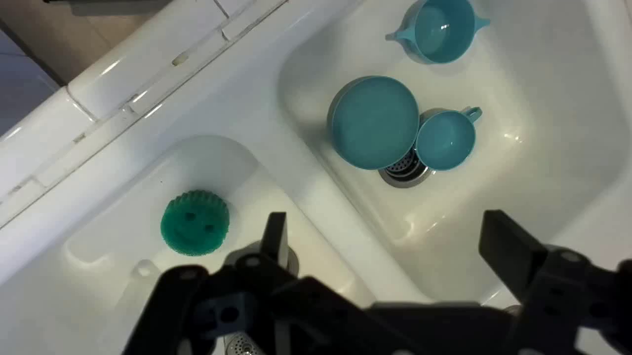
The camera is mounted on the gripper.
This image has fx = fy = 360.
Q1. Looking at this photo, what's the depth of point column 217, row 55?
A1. around 35.1 centimeters

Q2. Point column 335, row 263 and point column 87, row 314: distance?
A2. around 40.0 centimeters

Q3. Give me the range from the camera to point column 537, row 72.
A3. around 55.4 centimeters

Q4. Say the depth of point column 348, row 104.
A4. around 56.0 centimeters

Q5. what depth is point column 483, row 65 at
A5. around 60.3 centimeters

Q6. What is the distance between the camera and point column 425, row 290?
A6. around 53.2 centimeters

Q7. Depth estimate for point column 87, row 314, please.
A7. around 55.0 centimeters

